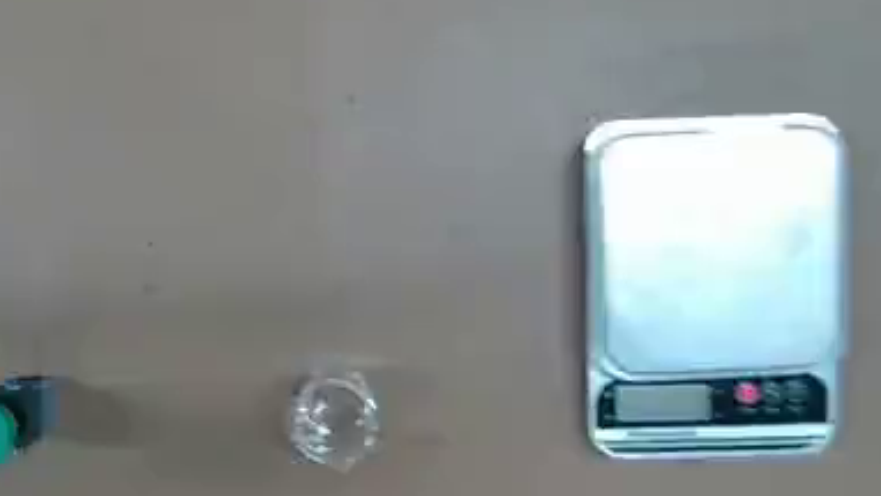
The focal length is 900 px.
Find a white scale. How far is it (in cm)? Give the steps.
Position in the image: (716, 215)
Endpoints: (714, 118), (714, 455)
Size in pixels = 455 − 118 = 337 px
Physical size ≈ 20.2 cm
Distance from the camera = focal length × physical size / size in pixels = 900 × 20.2 / 337 = 53.9 cm
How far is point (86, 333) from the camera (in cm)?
57.1
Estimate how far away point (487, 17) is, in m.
0.537
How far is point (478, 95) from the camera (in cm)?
54.2
